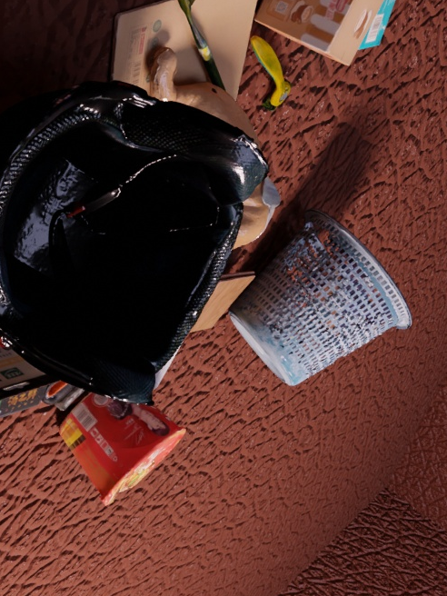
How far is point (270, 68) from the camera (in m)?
0.93
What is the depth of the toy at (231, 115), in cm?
85.2
